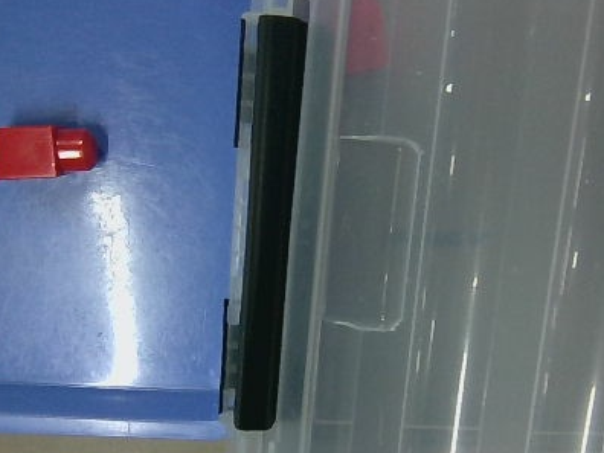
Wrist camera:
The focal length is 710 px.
point (130, 203) camera depth	471 millimetres
point (197, 182) camera range	471 millimetres
dist point (130, 203) to point (12, 304)	104 millimetres
point (102, 365) depth estimate	485 millimetres
point (40, 334) distance to camera	480 millimetres
lens-to-point (12, 304) distance	477 millimetres
point (92, 421) depth from viewpoint	468 millimetres
